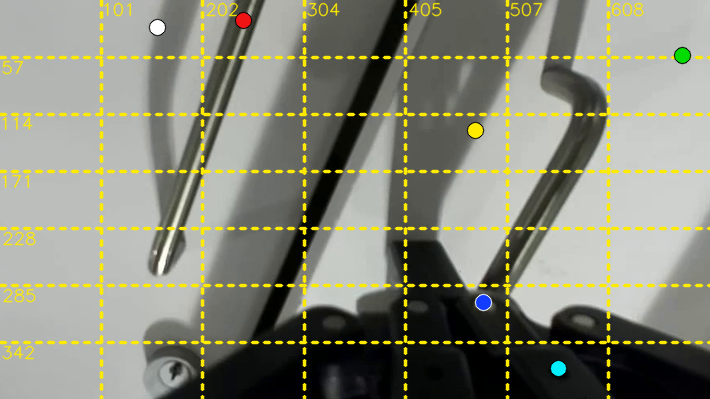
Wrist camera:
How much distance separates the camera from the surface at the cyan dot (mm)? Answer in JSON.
{"value_mm": 101}
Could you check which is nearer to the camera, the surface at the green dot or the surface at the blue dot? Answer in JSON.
{"value": "surface at the blue dot"}
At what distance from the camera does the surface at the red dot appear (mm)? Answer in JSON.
{"value_mm": 173}
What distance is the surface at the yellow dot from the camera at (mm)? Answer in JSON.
{"value_mm": 173}
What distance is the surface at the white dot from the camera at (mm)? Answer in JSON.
{"value_mm": 186}
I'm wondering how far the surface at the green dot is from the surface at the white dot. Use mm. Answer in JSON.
{"value_mm": 153}
